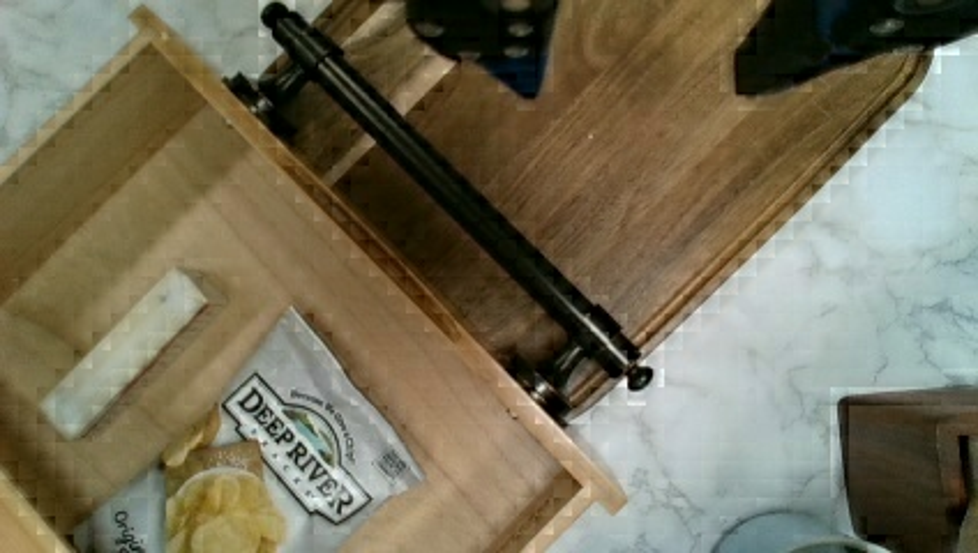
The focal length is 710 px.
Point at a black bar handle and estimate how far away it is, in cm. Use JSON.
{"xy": [450, 192], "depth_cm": 39.7}
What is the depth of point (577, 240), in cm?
46.4
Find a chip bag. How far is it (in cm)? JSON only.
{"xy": [289, 443], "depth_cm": 41.4}
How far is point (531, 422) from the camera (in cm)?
36.0
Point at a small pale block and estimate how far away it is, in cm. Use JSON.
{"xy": [121, 351], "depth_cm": 41.8}
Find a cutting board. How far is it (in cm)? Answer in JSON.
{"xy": [647, 197], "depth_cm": 46.3}
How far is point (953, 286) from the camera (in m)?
0.457
